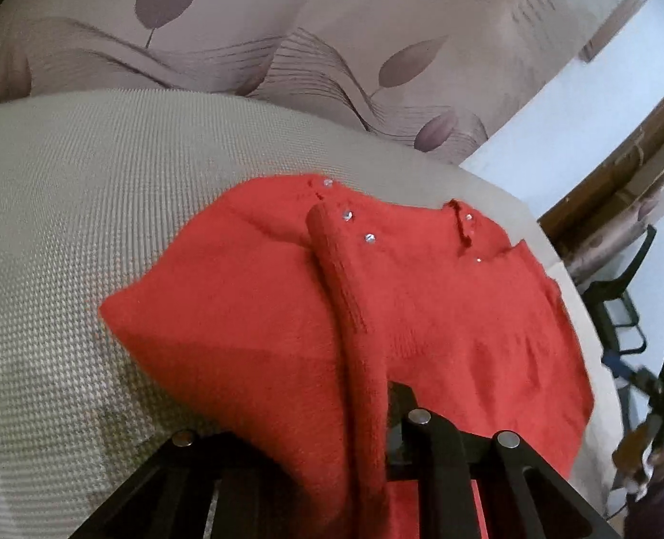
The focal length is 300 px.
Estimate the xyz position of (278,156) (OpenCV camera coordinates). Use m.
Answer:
(-0.040, -0.085, 0.208)

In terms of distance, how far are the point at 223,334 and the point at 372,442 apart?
59 millimetres

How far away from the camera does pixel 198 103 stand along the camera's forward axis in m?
0.20

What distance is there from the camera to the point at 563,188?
62.3cm

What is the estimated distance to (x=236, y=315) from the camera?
0.10m

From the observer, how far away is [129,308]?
8.6 centimetres

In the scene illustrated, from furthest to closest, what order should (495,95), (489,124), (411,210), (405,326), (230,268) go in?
(489,124)
(495,95)
(411,210)
(405,326)
(230,268)

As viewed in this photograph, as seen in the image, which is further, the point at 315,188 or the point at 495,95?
the point at 495,95

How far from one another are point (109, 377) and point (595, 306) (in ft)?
4.96

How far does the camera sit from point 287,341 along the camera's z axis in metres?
0.10

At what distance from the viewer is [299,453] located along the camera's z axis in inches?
2.78

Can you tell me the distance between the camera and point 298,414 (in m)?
0.08

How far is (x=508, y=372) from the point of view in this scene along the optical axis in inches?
6.94

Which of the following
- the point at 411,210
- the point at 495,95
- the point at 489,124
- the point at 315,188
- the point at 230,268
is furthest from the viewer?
the point at 489,124

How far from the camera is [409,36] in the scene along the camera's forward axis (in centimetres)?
20.1

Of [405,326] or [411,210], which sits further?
[411,210]

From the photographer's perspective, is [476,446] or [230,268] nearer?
[476,446]

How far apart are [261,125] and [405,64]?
0.16m

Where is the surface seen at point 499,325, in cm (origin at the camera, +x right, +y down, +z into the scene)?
(12.6, 4.1, 19.3)

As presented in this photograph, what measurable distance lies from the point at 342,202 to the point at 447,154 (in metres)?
0.32

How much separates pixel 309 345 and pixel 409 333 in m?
0.07

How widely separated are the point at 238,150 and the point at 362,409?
7.22 inches

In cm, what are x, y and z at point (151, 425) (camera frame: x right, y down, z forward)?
(-6.9, 5.7, 8.3)
